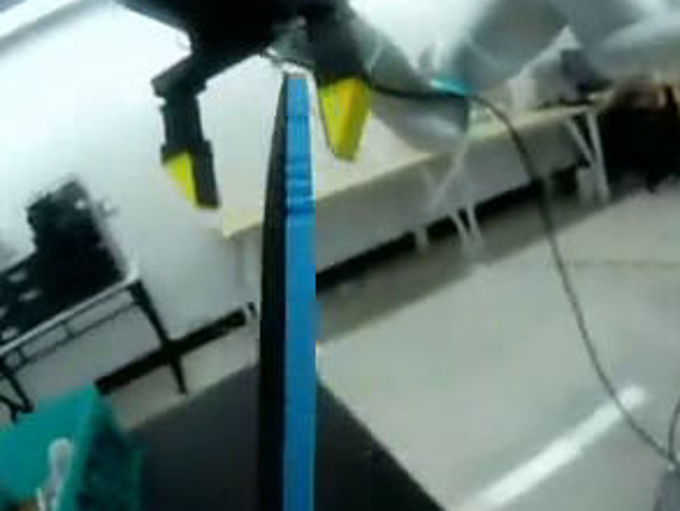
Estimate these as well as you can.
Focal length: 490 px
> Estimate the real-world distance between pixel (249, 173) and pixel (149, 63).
0.97 metres
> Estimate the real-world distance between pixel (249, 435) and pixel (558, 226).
3.10 metres
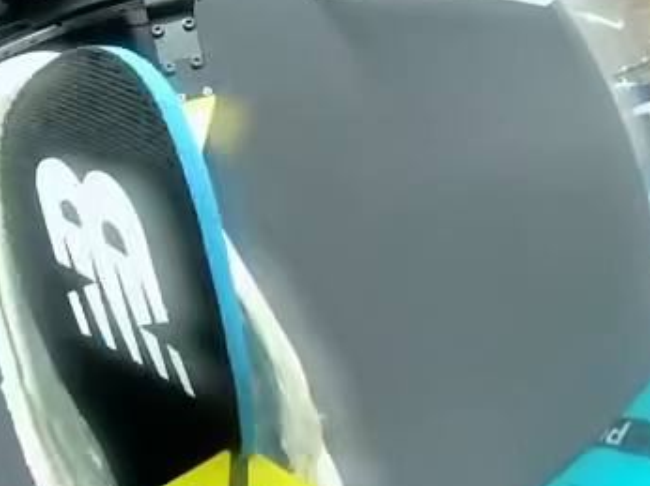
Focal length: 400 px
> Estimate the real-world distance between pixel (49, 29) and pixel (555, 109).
0.36 metres
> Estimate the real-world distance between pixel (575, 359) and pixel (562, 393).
0.03 metres
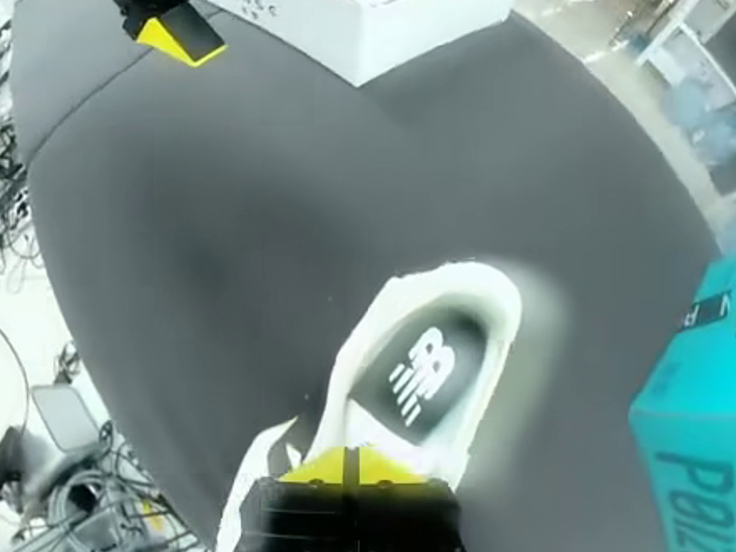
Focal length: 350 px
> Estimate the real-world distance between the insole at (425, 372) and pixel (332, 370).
0.08 metres
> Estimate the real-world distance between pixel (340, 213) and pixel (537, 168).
0.20 metres
